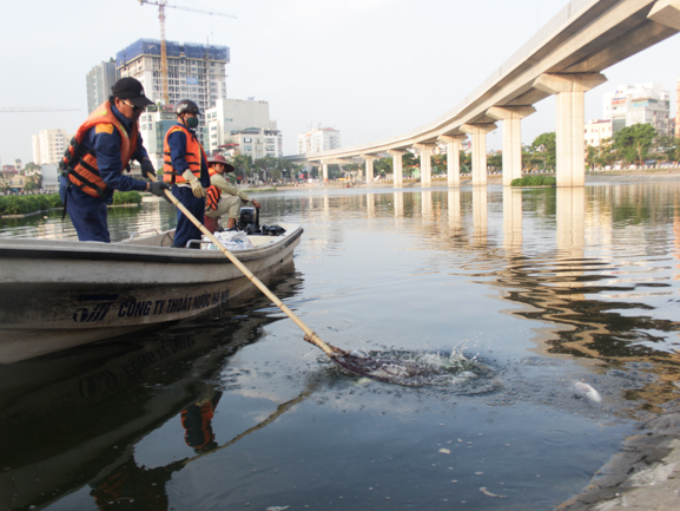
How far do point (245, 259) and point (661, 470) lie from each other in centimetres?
540

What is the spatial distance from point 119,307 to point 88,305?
0.34 meters

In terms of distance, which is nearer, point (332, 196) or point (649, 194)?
point (649, 194)

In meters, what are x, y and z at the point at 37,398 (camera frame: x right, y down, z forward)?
(-2.32, 1.09, 3.92)

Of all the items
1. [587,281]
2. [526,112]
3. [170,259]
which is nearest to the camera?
[170,259]

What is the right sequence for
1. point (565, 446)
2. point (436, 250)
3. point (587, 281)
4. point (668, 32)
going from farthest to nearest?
1. point (668, 32)
2. point (436, 250)
3. point (587, 281)
4. point (565, 446)

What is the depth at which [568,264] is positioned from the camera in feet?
28.7

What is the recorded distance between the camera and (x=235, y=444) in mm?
3094

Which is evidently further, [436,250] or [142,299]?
[436,250]

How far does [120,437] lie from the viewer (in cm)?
324

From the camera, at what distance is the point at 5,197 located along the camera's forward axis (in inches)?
1292

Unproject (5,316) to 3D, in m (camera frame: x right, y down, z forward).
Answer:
(-2.82, 0.52, 4.30)

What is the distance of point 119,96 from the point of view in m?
5.36

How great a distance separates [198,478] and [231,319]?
353cm

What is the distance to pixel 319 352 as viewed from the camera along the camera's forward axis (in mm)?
4809

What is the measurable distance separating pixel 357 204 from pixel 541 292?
27.9m

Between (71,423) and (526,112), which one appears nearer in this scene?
(71,423)

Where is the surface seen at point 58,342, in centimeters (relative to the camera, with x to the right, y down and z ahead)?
(-266, 83, 484)

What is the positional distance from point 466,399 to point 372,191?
213 feet

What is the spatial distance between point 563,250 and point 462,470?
27.8 ft

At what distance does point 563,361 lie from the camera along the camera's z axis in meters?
4.18

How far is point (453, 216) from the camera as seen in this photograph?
67.9ft

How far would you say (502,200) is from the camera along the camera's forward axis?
32.2 metres
